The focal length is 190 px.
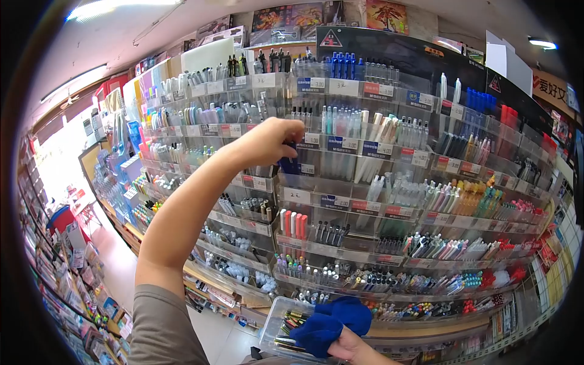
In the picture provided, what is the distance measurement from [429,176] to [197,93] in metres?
0.59

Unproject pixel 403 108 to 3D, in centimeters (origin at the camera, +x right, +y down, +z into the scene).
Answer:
(21.7, -16.2, 34.3)

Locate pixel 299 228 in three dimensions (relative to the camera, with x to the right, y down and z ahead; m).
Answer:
(-0.009, 0.095, 0.385)

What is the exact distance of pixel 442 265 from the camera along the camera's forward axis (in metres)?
0.31

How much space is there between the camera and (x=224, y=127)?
0.38m

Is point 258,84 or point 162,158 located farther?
point 162,158

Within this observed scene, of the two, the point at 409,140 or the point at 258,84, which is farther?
the point at 258,84

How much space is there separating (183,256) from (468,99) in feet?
1.90

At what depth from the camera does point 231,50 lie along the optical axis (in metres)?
0.39

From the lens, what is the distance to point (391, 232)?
387mm

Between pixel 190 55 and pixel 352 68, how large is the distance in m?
0.50

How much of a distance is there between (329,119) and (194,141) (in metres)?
0.38

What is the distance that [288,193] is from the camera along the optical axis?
0.37 meters

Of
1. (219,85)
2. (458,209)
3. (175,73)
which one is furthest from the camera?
(175,73)

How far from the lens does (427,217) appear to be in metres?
0.31

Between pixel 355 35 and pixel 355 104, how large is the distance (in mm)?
154

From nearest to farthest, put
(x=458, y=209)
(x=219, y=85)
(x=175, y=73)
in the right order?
(x=458, y=209)
(x=219, y=85)
(x=175, y=73)

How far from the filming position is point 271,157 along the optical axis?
0.27 meters

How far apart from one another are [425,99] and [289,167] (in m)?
0.29

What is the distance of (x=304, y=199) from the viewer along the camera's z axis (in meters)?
0.37

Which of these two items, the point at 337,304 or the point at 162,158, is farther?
the point at 162,158

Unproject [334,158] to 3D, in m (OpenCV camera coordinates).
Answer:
(0.060, -0.047, 0.358)

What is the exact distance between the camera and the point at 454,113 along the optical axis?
0.26 m
